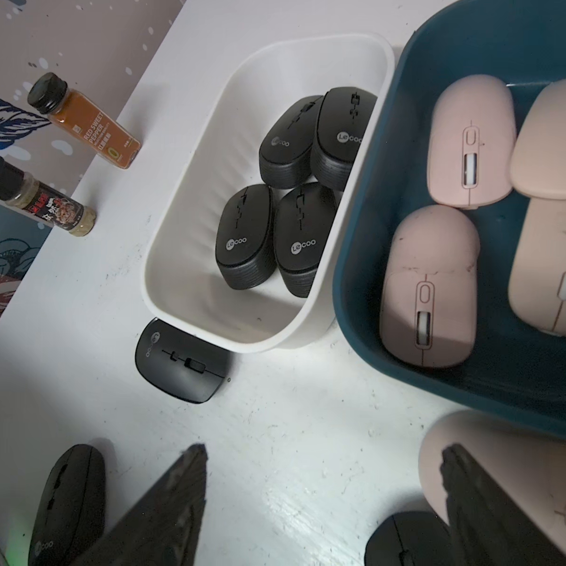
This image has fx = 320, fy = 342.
how far ahead of the gripper tips is the white storage box at pixel (259,319) along its axis
Answer in cm.

approximately 16.7 cm

To get the tool pointing straight at the black mouse at pixel (68,529), which way do I go and by how much in cm?

20.1 cm to the left, 18.6 cm down

Relative to the hand, does the white storage box at pixel (259,319) fall on the left or right?

left

how far away is the black mouse at pixel (68,529) from the camera in this shot
Answer in cm.

approximately 24.7 cm

